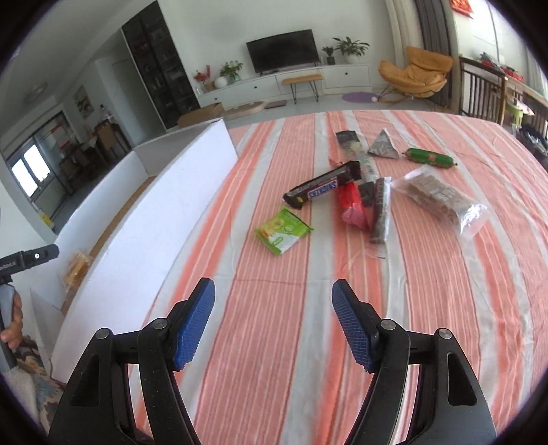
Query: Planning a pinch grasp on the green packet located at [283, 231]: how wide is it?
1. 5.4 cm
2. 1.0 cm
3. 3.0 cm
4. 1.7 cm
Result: 1
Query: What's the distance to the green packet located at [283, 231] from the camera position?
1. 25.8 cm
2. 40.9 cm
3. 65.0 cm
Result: 1
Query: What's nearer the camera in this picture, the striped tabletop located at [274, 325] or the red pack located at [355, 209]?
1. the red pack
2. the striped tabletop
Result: 2
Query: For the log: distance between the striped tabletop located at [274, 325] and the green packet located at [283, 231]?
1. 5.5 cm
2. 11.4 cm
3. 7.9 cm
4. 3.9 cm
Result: 2
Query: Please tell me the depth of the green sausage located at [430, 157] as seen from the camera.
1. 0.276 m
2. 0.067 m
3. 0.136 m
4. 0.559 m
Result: 1
